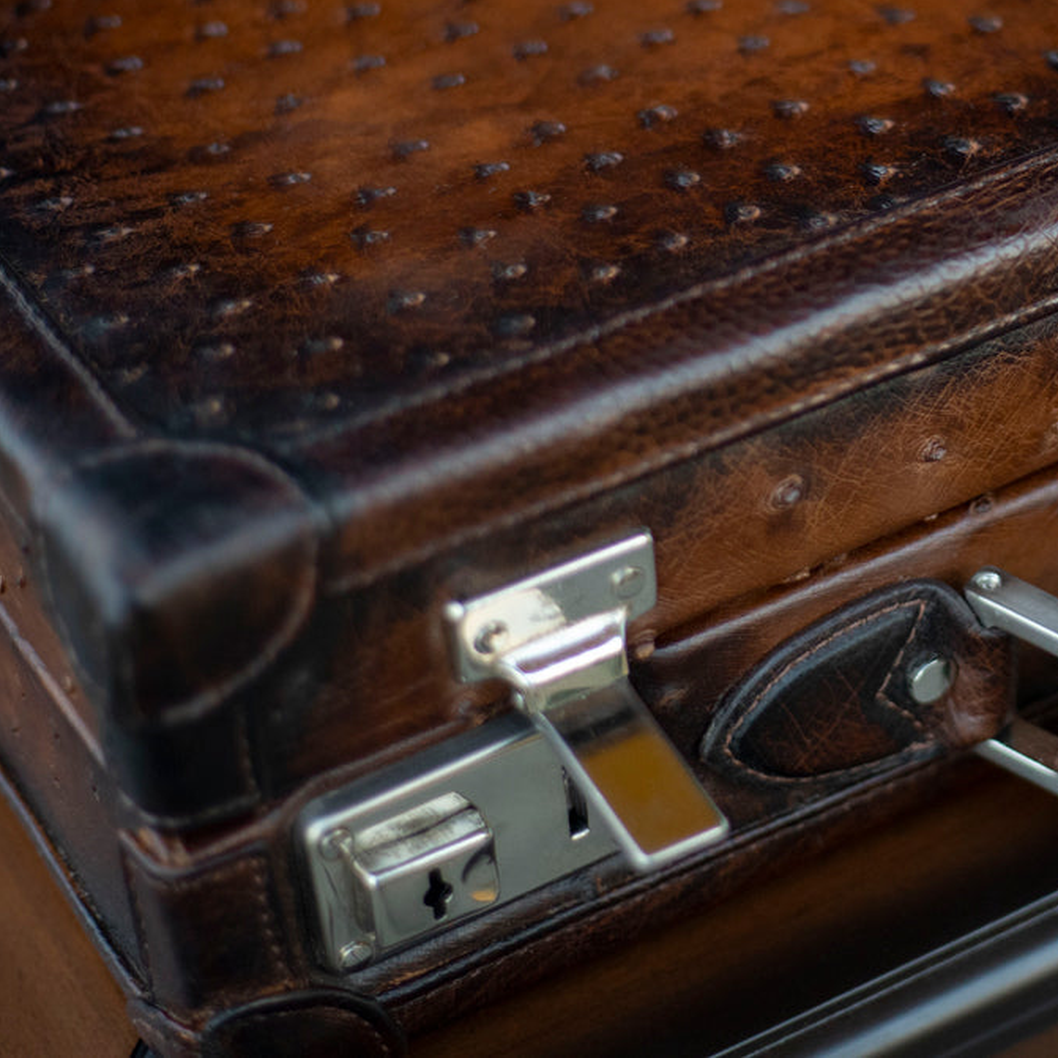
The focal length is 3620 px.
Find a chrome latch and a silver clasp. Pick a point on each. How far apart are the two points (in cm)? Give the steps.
Chrome latch: at (510, 773), depth ≈ 48.8 cm
Silver clasp: at (592, 694), depth ≈ 48.8 cm
Offset across the image ≈ 1.5 cm
Depth offset = 48.8 - 48.8 = 0.0 cm
Straight-line distance = √(offset across the image² + depth offset²) = √(1.5² + 0.0²) = 1.5 cm
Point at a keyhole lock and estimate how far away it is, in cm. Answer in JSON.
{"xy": [418, 871], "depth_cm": 48.1}
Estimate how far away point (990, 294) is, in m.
0.501
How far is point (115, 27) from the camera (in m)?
0.545
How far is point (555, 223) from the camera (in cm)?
50.2
